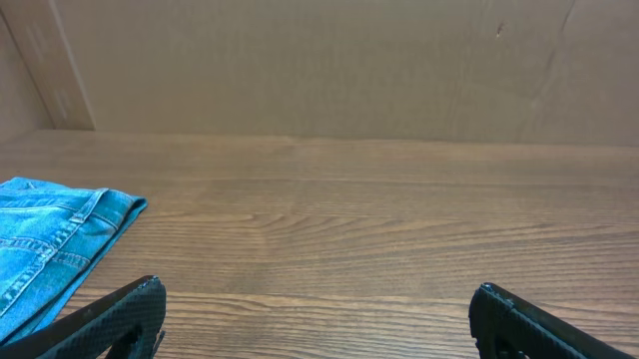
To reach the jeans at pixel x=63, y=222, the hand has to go left.
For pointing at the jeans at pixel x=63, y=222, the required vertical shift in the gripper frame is down.
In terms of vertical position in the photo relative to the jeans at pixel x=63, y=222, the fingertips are further down.
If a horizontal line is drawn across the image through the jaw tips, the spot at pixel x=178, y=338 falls below it.
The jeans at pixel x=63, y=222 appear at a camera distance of 0.31 m.
